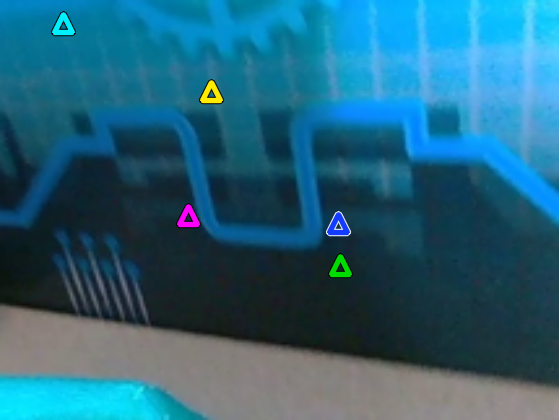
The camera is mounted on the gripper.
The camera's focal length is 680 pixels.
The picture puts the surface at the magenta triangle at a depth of 28.7 in.
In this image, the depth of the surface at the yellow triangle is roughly 25.2 in.
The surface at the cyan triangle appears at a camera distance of 25.6 in.
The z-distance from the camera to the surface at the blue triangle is 26.5 in.
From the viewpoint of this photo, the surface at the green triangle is 27.5 in away.
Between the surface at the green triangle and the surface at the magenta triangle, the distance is 6.6 in.
